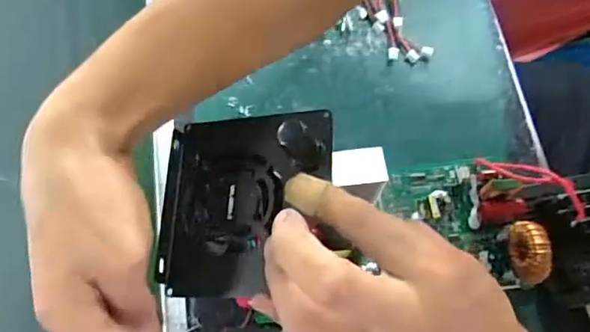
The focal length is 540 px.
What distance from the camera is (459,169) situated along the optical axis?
1.268 feet

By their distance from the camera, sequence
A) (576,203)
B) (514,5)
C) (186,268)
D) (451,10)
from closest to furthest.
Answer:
(186,268) → (576,203) → (451,10) → (514,5)

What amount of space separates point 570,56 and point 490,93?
69.9 cm

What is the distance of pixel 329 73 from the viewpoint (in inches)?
16.86

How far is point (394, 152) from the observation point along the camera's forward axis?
0.403 metres

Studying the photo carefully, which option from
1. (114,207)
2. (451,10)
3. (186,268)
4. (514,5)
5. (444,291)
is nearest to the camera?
(444,291)

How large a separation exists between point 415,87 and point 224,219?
0.703ft

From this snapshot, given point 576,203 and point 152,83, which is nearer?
point 152,83

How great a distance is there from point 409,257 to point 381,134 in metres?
0.198

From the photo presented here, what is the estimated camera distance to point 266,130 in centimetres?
29.5

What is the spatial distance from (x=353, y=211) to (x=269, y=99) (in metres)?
0.194

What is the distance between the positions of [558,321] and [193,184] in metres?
0.252

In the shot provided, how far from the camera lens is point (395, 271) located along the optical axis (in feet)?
0.743

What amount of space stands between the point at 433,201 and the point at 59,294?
240mm

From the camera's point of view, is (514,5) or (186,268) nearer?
(186,268)

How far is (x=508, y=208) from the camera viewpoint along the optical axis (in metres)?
0.365

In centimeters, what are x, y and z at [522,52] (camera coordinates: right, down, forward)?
(39.8, -19.8, 94.1)

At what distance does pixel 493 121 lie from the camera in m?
0.418

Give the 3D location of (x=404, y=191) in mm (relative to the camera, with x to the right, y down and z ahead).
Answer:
(78, 18, 384)

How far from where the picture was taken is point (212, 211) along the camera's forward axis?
11.32 inches

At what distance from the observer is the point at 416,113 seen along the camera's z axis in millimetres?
420

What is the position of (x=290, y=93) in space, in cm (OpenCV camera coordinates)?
(-0.4, -5.7, 42.1)

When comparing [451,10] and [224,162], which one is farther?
[451,10]
